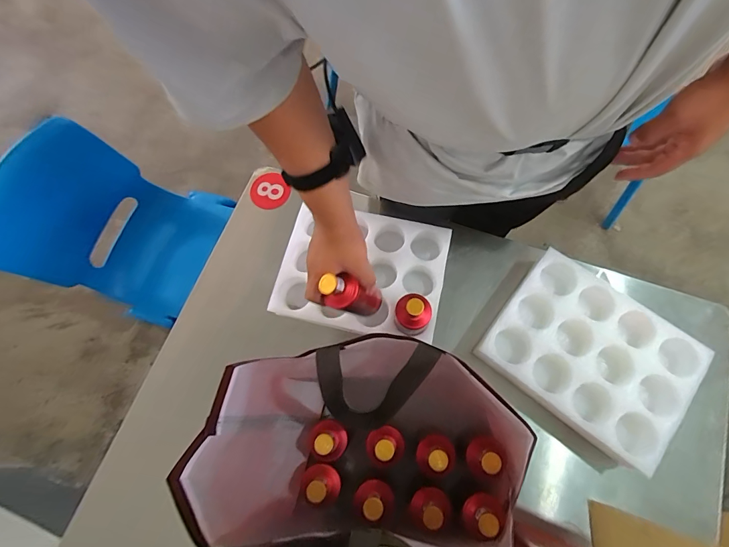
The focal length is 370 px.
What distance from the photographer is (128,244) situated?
915 mm

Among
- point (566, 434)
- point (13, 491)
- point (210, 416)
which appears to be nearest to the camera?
point (210, 416)

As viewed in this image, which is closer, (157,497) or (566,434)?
(566,434)

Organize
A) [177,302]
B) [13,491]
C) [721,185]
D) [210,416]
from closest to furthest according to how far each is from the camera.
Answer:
[210,416], [177,302], [13,491], [721,185]

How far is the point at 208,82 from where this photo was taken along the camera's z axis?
0.270 meters

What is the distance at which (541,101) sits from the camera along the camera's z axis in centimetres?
23.9

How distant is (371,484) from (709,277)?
1150mm

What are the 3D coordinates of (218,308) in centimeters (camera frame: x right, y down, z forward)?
(-26.9, 6.3, 70.5)

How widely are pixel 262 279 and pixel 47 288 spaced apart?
92.3cm

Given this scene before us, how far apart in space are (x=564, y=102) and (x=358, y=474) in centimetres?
54.0

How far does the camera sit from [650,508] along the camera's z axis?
53.9 centimetres

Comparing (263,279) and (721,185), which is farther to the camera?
(721,185)

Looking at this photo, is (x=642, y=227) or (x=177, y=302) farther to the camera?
(x=642, y=227)

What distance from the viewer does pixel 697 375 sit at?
503mm

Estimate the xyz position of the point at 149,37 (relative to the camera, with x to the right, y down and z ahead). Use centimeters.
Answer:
(-12.8, -14.1, 22.4)

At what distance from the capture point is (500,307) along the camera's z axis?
2.070 ft

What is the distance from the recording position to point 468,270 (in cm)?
65.0

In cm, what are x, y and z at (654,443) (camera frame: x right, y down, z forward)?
(38.6, 22.5, 48.9)

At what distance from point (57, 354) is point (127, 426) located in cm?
71.9

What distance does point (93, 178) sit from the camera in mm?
828

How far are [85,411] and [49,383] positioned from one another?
138 mm

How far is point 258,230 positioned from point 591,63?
0.610 m

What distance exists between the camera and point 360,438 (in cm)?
58.6
